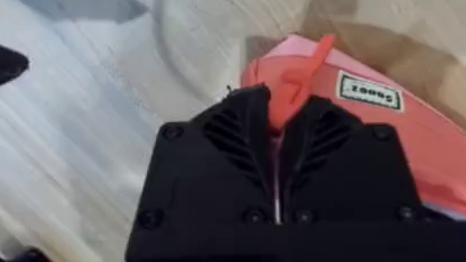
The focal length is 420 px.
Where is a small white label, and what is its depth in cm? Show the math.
Pixel: (359, 89)
Opposite edges: (337, 83), (402, 104)
Size in pixels = √((402 − 337)² + (104 − 83)²) = 68 px
Actual size ≈ 3.6 cm
Depth = focal length × actual size / size in pixels = 420 × 3.6 / 68 = 22.2 cm
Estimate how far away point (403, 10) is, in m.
0.244
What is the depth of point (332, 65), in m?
0.224
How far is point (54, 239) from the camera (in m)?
0.355
